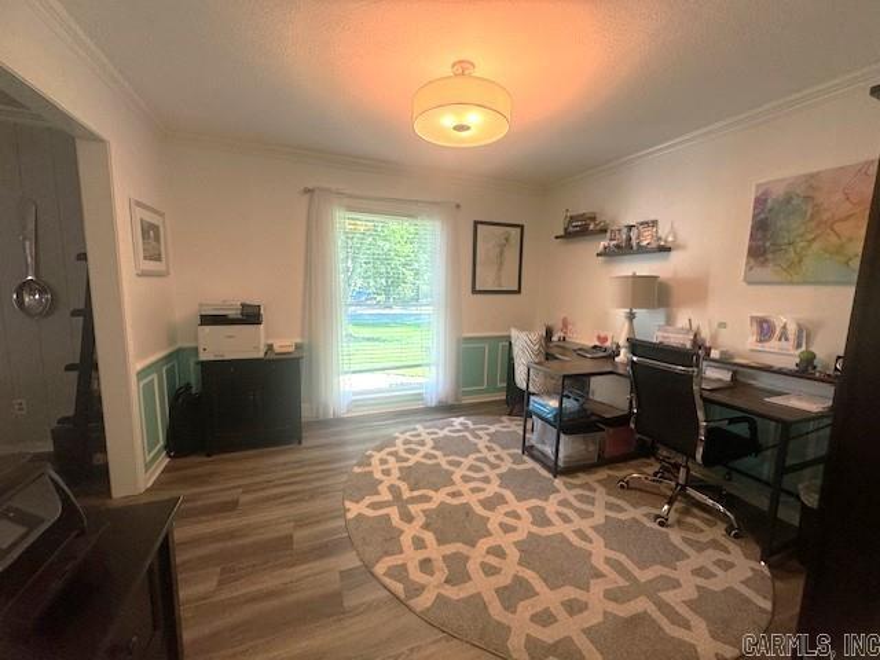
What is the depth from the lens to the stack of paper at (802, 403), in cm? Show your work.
Edge pixels: (765, 398), (829, 409)
Real size parallel to the image plane ≈ 34.9 cm
Size in pixels = √((829 - 765)² + (409 - 398)²) = 65 px
Focal length ≈ 370 px
Distance from the camera = focal length × real size / size in pixels = 370 × 34.9 / 65 = 198.7 cm
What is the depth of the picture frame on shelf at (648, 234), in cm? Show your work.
Edge pixels: (648, 219), (648, 247)
Real size parallel to the image plane ≈ 22.9 cm
Size in pixels = 247 - 219 = 28 px
Distance from the camera = focal length × real size / size in pixels = 370 × 22.9 / 28 = 302.6 cm
